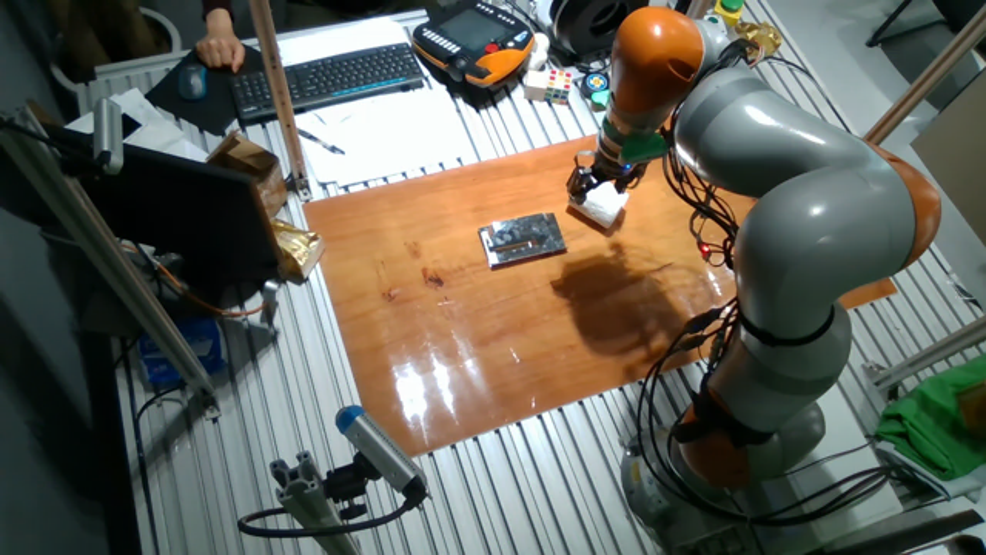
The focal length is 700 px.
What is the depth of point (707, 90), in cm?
86.8
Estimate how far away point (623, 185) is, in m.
1.333
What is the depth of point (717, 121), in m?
0.842
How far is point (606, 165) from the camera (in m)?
1.210
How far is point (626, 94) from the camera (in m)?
1.030
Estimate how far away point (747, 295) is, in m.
0.780
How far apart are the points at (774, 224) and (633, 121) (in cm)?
41.0
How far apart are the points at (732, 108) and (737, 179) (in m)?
0.084
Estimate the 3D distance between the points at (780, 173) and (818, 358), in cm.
22.1
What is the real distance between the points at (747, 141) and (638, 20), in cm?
25.9
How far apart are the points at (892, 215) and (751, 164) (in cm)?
17.5
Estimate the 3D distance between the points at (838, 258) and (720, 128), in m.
0.223
